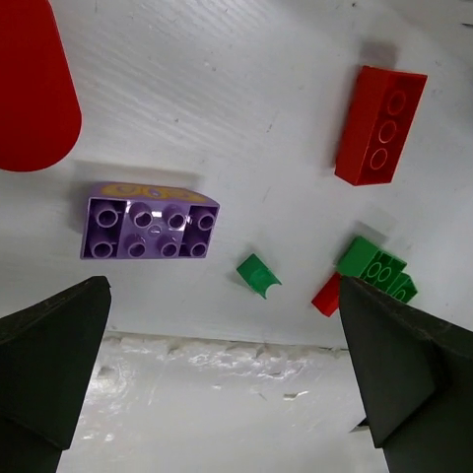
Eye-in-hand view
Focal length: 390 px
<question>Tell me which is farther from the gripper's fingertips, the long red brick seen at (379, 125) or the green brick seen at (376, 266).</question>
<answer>green brick</answer>
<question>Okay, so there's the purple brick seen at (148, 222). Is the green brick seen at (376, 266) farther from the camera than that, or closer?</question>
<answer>farther</answer>
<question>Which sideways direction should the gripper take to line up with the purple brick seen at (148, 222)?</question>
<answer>left</answer>
